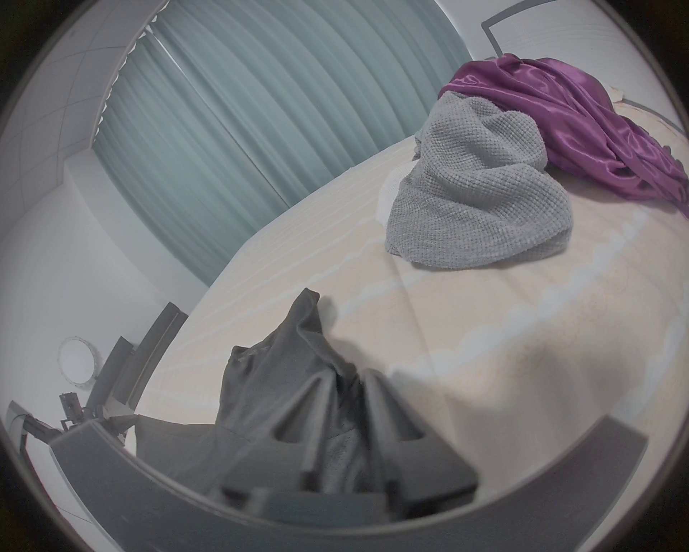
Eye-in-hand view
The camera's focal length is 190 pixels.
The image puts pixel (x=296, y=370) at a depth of 120 mm.
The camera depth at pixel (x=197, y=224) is 1618 mm.
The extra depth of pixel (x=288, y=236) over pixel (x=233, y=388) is 352 mm.
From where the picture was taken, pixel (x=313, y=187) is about 1308 mm away.
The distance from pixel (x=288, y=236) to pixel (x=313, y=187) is 985 mm.
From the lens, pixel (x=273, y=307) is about 250 mm away.
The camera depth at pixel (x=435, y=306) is 118 mm.
